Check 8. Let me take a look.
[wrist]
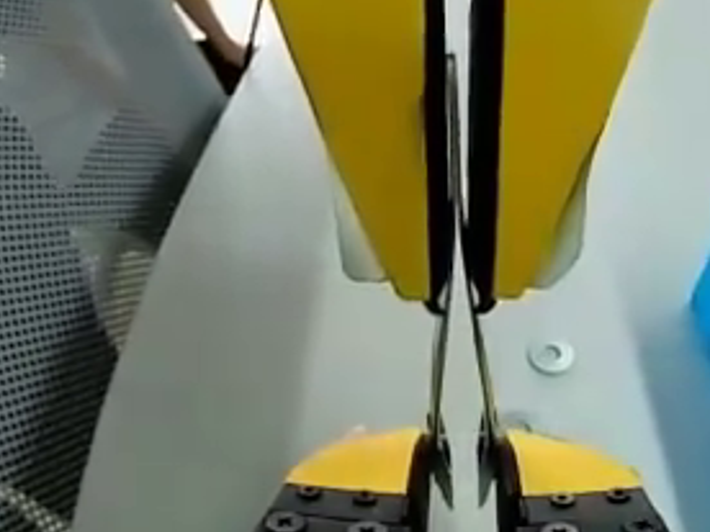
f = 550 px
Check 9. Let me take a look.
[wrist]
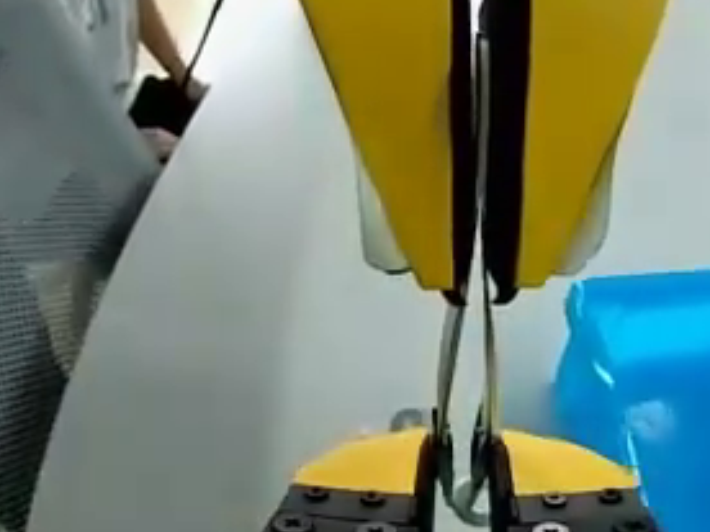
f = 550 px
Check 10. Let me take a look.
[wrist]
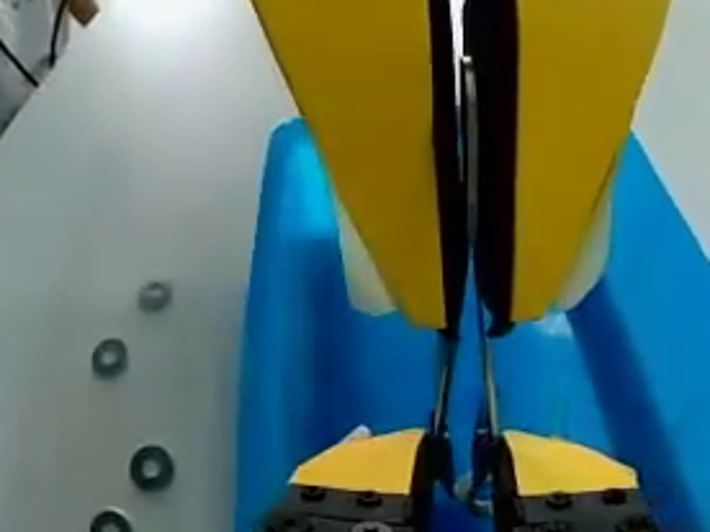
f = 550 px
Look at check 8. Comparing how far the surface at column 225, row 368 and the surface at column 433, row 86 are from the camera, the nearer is the surface at column 433, row 86.
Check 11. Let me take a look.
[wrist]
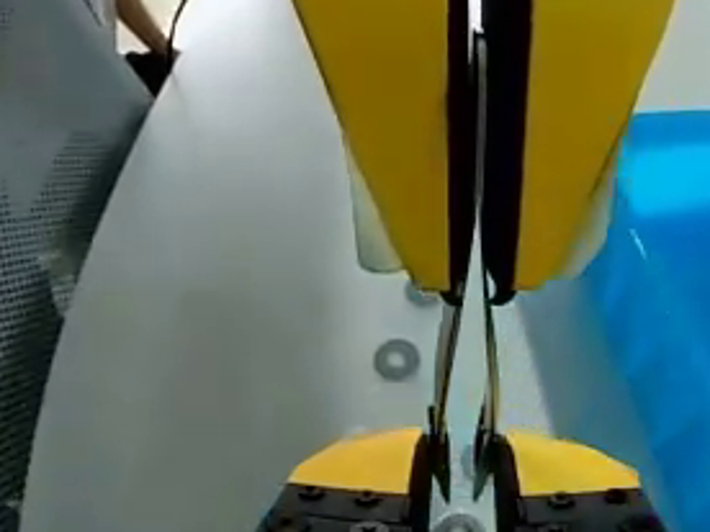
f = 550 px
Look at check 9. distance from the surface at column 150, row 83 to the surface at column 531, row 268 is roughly 92 cm
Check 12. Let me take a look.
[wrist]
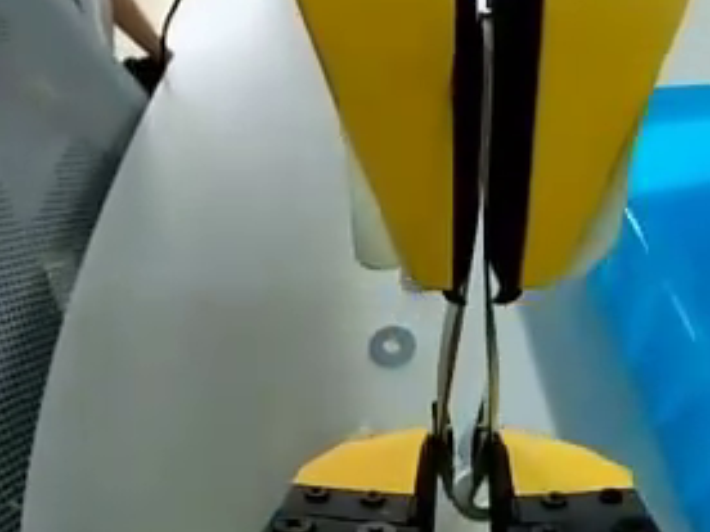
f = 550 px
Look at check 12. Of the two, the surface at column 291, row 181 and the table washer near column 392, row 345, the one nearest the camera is the table washer near column 392, row 345.
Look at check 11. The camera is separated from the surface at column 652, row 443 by 15 cm.
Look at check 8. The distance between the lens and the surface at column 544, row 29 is 6 cm.
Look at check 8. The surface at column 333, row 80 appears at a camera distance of 6 cm.
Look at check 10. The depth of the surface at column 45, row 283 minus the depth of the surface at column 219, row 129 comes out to -6 cm.
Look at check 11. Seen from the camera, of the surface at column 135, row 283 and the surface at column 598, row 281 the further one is the surface at column 135, row 283.
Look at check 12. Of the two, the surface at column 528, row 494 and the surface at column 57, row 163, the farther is the surface at column 57, row 163.
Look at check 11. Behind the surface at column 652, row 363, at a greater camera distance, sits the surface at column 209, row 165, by 13 cm.
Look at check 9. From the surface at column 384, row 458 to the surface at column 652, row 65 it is 48 cm.
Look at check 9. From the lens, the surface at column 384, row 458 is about 10 cm away.
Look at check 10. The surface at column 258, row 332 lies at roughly 13 cm from the camera.
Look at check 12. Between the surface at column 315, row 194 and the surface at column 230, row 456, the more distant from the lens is the surface at column 315, row 194.
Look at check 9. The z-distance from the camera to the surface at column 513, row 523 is 8 cm.
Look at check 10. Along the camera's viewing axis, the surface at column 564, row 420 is 15 cm out.
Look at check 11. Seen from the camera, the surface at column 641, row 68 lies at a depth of 5 cm.
